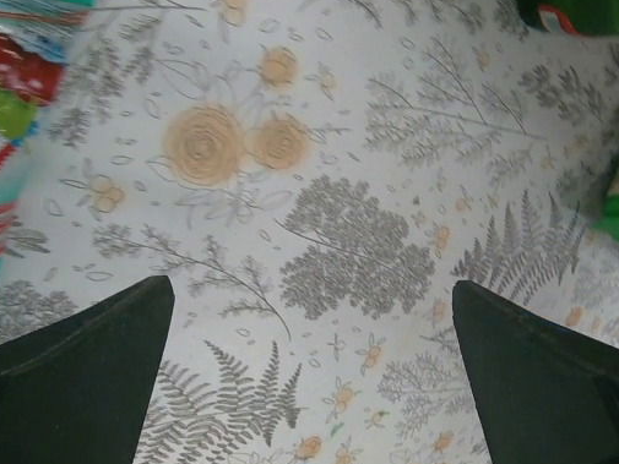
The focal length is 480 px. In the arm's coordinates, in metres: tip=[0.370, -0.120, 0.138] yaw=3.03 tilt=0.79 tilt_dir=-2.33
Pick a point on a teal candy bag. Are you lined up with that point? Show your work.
Teal candy bag: pixel (7, 20)
Spot straight below the gripper: (195, 213)
Error right in the picture ≈ -0.070 m
Error up in the picture ≈ 0.085 m
Picture right, in the arm's axes = (cos(yaw), sin(yaw)) = (cos(3.03), sin(3.03)) = (-0.994, 0.111)
Picture up, in the arm's axes = (-sin(yaw), cos(yaw)) = (-0.111, -0.994)
Move = error right * picture right + error up * picture up = -0.070 * (-0.994, 0.111) + 0.085 * (-0.111, -0.994) = (0.060, -0.092) m
New position = tip + move = (0.370, -0.120) + (0.060, -0.092) = (0.430, -0.212) m
Distance to move = sqrt(0.060^2 + (-0.092)^2) = 0.110 m
Lined up (within 0.02 m)? 0.110 >= 0.02, so no
